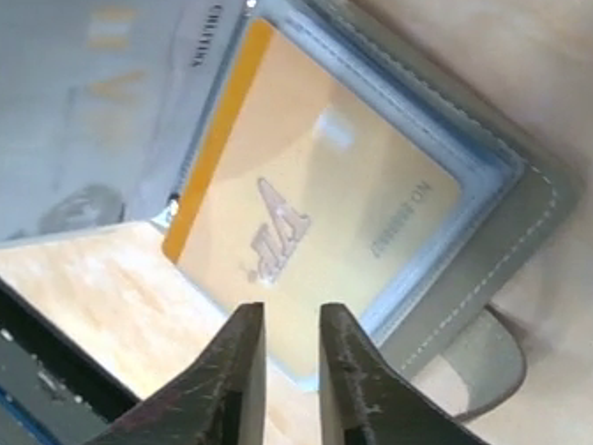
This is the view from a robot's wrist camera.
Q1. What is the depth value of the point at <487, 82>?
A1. 14.0 cm or so.

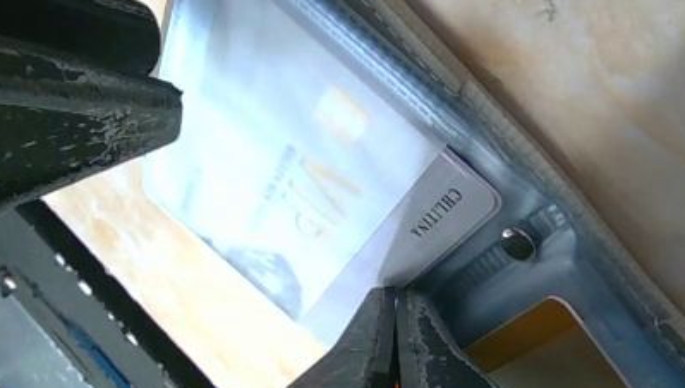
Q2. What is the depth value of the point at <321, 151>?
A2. 13.2 cm or so.

